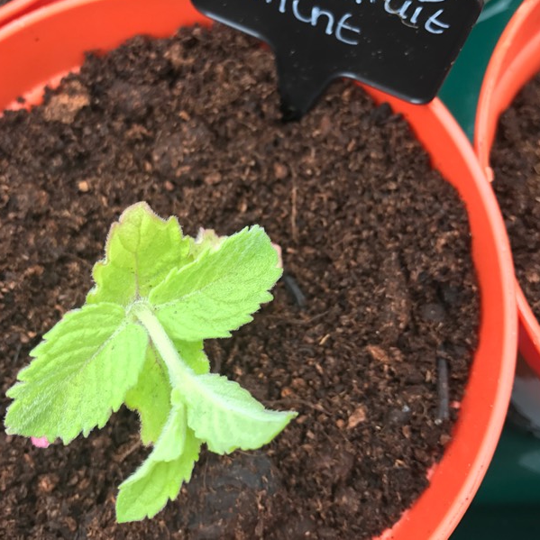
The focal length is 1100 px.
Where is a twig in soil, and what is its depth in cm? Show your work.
Position in the image: (443, 388)
Edges: (441, 345), (443, 422)
Span in the image = √((443 − 441)² + (422 − 345)²) = 77 px
Real span ≈ 1.8 cm
Distance = focal length × real span / span in the image = 1100 × 1.8 / 77 = 25.7 cm
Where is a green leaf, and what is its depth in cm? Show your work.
Position in the image: (77, 374)
Edges: (20, 434), (130, 320)
Span in the image = √((130 − 20)² + (434 − 320)²) = 158 px
Real span ≈ 3.0 cm
Distance = focal length × real span / span in the image = 1100 × 3.0 / 158 = 20.9 cm
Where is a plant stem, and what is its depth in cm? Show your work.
Position in the image: (161, 343)
Edges: (137, 302), (183, 379)
Span in the image = √((183 − 137)² + (379 − 302)²) = 90 px
Real span ≈ 1.8 cm
Distance = focal length × real span / span in the image = 1100 × 1.8 / 90 = 22.0 cm
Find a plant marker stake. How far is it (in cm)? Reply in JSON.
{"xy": [325, 2], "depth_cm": 24.4}
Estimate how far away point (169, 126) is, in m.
0.278
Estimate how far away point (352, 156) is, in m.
0.274
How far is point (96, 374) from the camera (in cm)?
21.0
